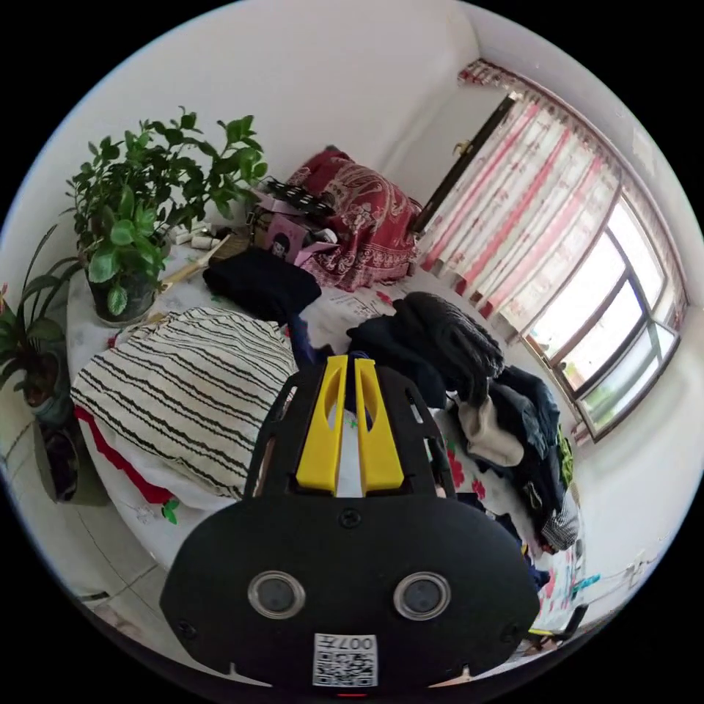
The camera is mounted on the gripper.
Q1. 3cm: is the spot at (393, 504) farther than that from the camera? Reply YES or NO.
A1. YES

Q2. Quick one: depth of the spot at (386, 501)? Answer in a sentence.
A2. The spot at (386, 501) sits 5.0cm from the camera.

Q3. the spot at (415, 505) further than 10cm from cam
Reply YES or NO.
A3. NO

